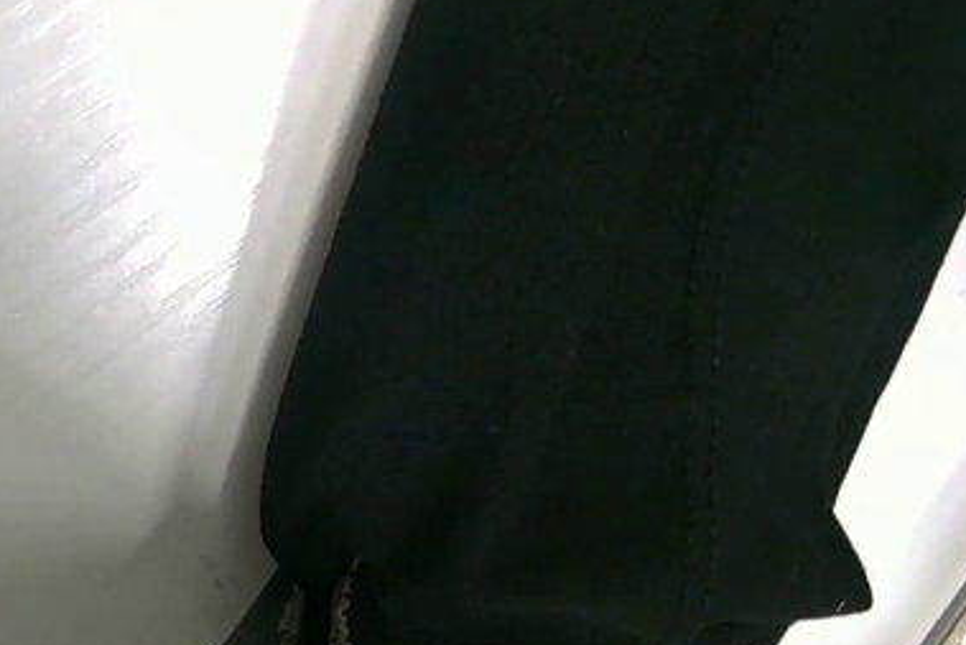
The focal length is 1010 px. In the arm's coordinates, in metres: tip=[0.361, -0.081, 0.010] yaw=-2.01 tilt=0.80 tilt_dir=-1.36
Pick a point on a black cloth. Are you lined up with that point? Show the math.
Black cloth: at (709, 87)
Spot straight below the gripper: (311, 570)
Error right in the image ~ 0.077 m
Error up in the image ~ 0.066 m
Image right, in the arm's axes = (cos(yaw), sin(yaw)) = (cos(-2.01), sin(-2.01)) = (-0.425, -0.905)
Image up, in the arm's axes = (-sin(yaw), cos(yaw)) = (0.905, -0.425)
Move = error right * image right + error up * image up = 0.077 * (-0.425, -0.905) + 0.066 * (0.905, -0.425) = (0.027, -0.098) m
New position = tip + move = (0.361, -0.081) + (0.027, -0.098) = (0.388, -0.179) m
Length of the move = sqrt(0.027**2 + (-0.098)**2) = 0.102 m
Lined up (within 0.02 m)? 0.102 >= 0.02, so no
